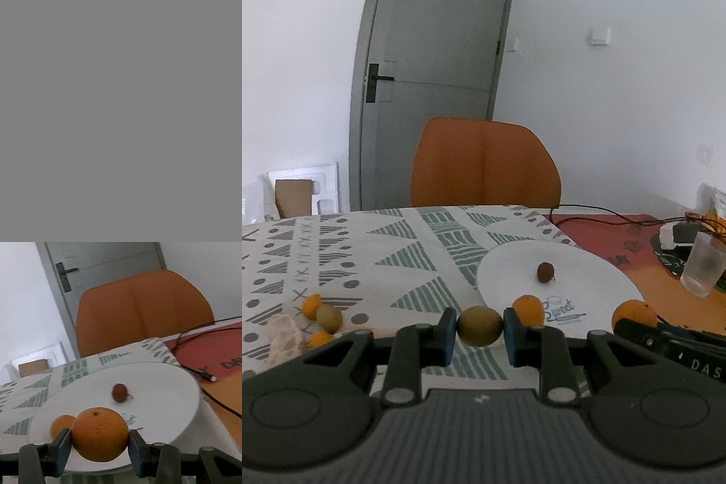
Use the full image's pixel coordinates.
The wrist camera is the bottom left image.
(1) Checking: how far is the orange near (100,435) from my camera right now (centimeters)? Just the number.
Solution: 12.1
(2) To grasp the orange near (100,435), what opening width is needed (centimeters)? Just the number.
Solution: 3.3
